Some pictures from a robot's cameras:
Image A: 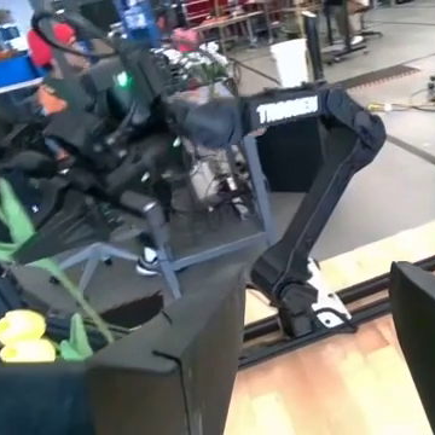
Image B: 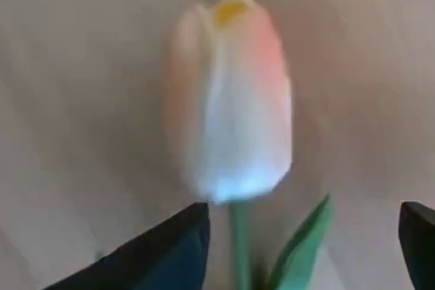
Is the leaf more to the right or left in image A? left
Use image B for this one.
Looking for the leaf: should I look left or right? right
